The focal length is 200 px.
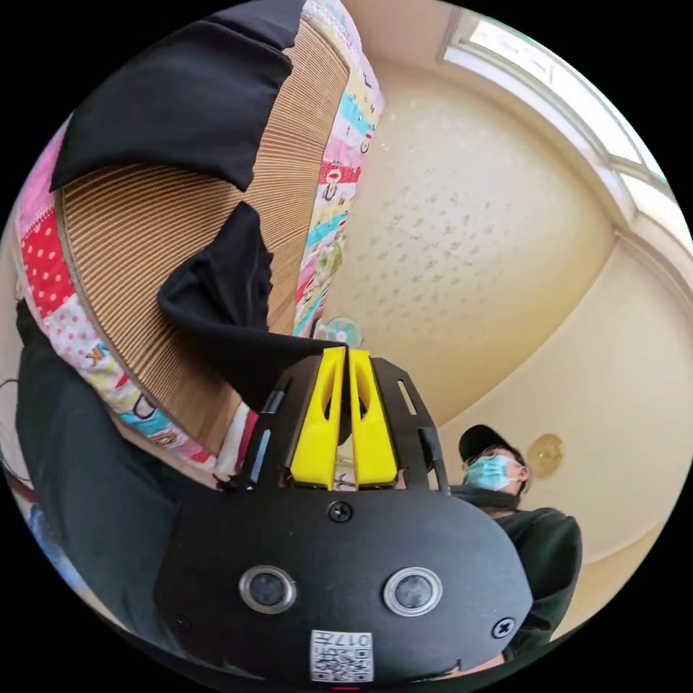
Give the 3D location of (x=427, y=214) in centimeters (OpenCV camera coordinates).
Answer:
(53.4, -97.3, 116.6)

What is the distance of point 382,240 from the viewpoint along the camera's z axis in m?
1.389

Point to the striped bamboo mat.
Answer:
(144,238)

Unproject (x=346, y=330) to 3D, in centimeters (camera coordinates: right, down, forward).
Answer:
(-4.4, -21.5, 190.4)

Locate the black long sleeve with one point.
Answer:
[224,303]

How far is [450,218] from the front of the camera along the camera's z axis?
1.139m

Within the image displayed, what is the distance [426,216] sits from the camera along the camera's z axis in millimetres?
1183

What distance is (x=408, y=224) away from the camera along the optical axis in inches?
49.42

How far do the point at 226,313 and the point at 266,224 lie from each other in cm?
32.6

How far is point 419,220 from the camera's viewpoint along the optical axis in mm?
1215

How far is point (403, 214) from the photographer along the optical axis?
1.213 meters

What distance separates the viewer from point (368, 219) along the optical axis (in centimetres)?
129.6

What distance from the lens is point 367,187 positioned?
112.2cm

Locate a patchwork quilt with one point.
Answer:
(339, 166)
